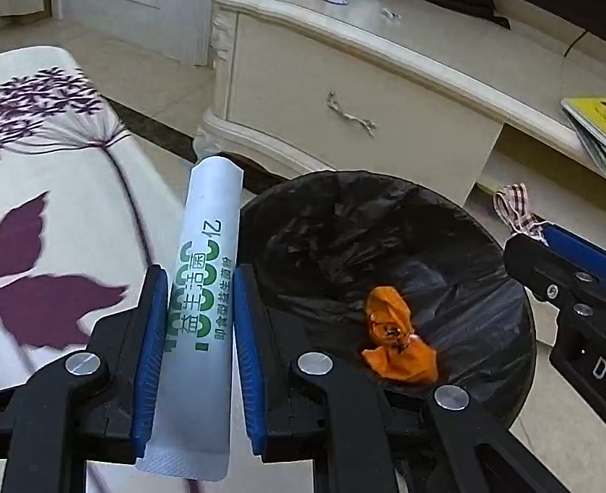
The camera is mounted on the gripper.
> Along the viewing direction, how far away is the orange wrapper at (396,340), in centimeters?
36.8
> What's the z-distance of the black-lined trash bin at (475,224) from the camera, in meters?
0.393
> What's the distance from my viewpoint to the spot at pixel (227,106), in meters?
1.030
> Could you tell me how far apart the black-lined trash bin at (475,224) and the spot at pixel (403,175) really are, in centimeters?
55.3
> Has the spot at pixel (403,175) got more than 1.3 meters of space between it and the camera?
no
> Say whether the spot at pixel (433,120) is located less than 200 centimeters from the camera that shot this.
yes
